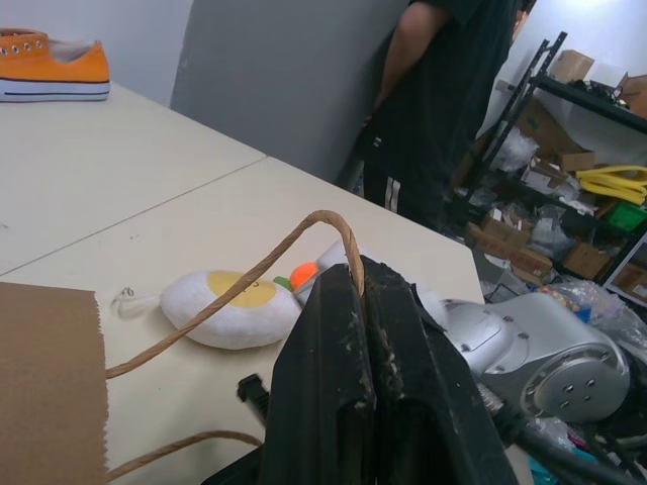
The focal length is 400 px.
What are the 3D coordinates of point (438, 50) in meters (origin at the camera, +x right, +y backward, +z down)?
(0.259, -0.888, -0.431)

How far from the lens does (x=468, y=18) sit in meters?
0.838

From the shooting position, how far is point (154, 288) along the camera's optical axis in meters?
0.304

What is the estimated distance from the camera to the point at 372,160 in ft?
3.347

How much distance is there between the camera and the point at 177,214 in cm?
41.4

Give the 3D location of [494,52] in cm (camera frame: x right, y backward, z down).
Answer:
(39.1, -90.1, -43.4)

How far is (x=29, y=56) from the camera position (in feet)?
1.722

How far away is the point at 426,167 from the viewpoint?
0.976 meters

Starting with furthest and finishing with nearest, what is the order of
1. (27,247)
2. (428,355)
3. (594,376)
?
(27,247), (594,376), (428,355)

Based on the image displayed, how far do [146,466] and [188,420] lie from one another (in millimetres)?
34

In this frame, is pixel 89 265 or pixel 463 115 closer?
pixel 89 265

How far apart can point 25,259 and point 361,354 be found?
0.308 meters

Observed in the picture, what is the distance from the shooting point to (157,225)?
1.256 feet

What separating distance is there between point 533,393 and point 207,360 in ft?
0.634

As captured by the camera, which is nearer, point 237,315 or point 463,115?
point 237,315

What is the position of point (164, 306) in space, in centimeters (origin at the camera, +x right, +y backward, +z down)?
(-10.3, -26.3, 4.1)

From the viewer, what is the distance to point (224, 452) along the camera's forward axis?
8.13 inches

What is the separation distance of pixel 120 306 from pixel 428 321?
0.847 ft

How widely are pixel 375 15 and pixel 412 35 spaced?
0.107 meters

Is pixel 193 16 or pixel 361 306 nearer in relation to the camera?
pixel 361 306

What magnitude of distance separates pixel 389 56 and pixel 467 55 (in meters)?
0.171

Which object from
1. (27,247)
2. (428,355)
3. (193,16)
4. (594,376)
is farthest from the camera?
(193,16)

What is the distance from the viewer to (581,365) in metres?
0.210
